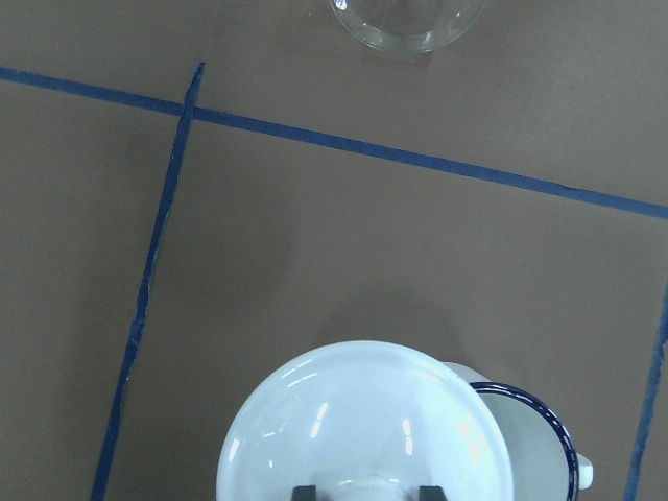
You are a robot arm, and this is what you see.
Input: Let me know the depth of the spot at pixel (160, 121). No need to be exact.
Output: About 368mm.
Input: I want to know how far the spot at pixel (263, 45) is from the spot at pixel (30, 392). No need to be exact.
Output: Straight line: 314mm.
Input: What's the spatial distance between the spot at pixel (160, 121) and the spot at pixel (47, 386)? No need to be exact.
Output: Estimated: 215mm.
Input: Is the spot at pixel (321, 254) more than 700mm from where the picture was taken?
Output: No
